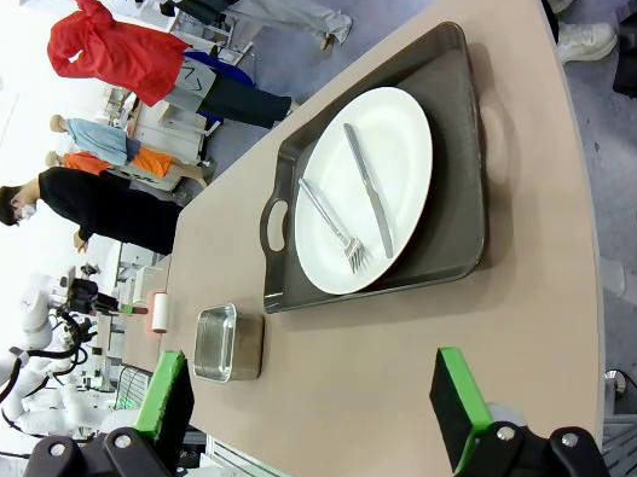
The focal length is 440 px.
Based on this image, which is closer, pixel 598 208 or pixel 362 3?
pixel 598 208

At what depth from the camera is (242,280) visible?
31.37 inches

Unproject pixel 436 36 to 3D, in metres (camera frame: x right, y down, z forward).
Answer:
(0.133, -0.228, 0.447)

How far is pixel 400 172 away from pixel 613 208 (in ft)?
3.14

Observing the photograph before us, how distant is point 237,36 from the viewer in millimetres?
4410

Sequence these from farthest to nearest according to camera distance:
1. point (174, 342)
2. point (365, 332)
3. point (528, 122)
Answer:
point (174, 342), point (365, 332), point (528, 122)

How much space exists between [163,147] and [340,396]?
14.775ft

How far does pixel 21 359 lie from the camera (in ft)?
2.94

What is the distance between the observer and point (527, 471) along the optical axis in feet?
0.28

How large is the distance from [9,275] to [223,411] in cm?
495.1

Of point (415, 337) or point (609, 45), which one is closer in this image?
point (415, 337)

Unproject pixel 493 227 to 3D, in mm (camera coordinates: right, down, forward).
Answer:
(156, -10, 370)

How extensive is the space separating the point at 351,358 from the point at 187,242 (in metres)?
0.80

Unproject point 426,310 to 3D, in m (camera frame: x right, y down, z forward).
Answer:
(0.105, 0.071, 0.415)

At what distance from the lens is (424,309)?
0.42 metres

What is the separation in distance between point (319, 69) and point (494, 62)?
252.4 centimetres

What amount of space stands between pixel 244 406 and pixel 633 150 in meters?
1.22

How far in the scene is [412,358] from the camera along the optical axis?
1.360ft

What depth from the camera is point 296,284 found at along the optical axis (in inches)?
24.48

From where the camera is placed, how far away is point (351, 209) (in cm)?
53.5

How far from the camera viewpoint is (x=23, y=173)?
447.8 cm

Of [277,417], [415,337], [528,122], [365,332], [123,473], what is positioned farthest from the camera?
[277,417]

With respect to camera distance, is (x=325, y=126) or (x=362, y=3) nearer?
(x=325, y=126)
